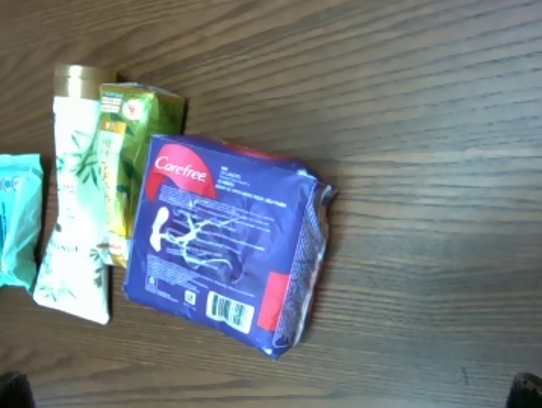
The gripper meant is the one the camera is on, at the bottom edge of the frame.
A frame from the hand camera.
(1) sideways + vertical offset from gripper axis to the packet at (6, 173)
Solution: 23.8 cm to the left / 7.5 cm down
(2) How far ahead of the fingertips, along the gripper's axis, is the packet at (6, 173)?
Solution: 34.7 cm
